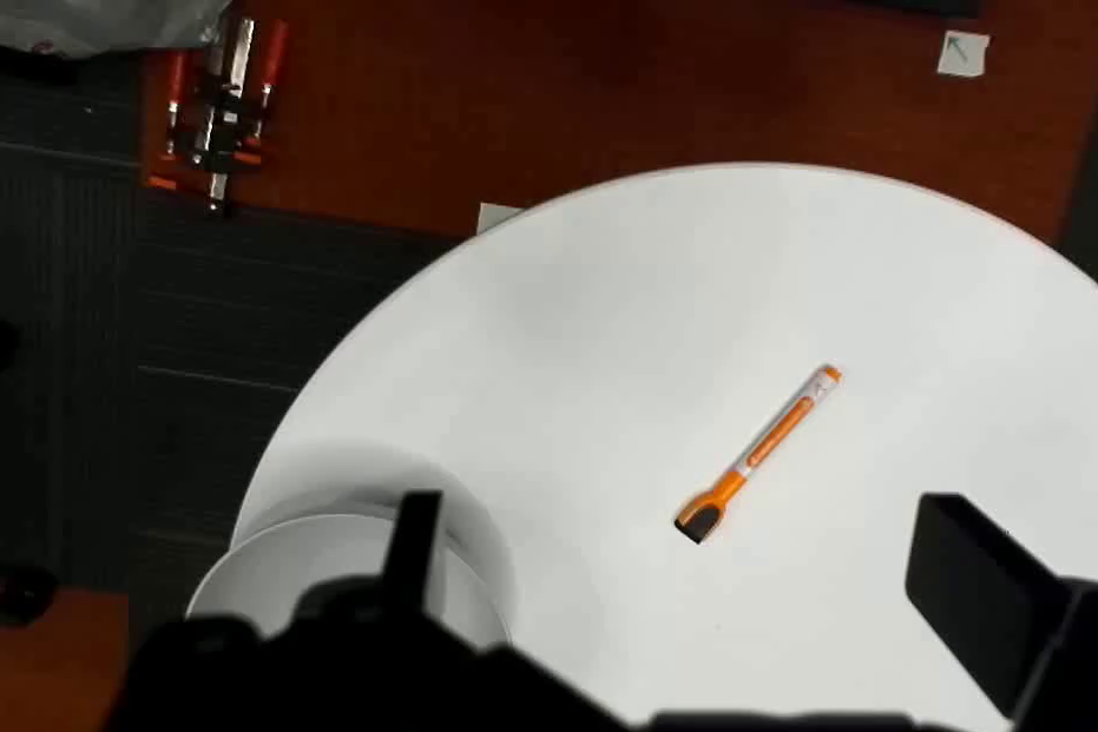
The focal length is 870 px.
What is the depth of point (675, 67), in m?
1.10
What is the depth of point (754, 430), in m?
0.47
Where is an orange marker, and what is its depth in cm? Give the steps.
Location: (702, 514)
Edges: (684, 533), (840, 373)
Size in pixels = sqrt((840 - 684)**2 + (533 - 373)**2) = 223 px
True size ~ 11.9 cm
Distance from the camera = focal length * true size / size in pixels = 870 * 11.9 / 223 = 46.4 cm
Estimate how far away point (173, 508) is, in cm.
128.7
